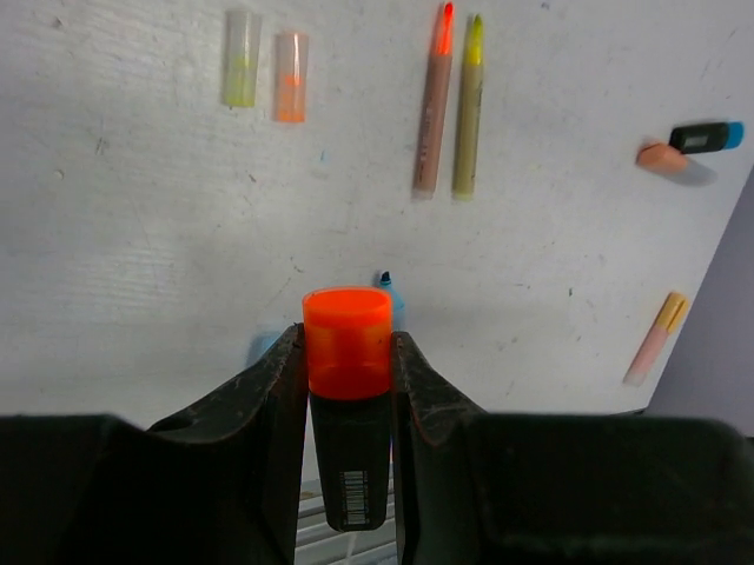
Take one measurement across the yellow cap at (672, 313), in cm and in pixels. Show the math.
Real size ~ 4.1 cm
Edge pixels: (664, 327), (682, 296)
Size in the image = sqrt((682 - 664)**2 + (327 - 296)**2) = 36 px
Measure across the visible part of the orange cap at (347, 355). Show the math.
Real size ~ 3.5 cm
Edge pixels: (347, 287), (347, 399)
Size in the image = 399 - 287 = 112 px
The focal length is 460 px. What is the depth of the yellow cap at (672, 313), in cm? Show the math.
Distance = focal length * real size / size in the image = 460 * 4.1 / 36 = 52.4 cm
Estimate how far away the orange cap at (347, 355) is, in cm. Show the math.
Distance = focal length * real size / size in the image = 460 * 3.5 / 112 = 14.4 cm
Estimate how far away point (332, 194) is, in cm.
25.6
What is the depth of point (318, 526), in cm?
35.6
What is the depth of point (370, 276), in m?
0.29
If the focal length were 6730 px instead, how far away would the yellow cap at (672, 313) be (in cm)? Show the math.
Distance = focal length * real size / size in the image = 6730 * 4.1 / 36 = 766.5 cm
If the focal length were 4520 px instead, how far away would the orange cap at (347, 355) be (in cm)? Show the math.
Distance = focal length * real size / size in the image = 4520 * 3.5 / 112 = 141.2 cm
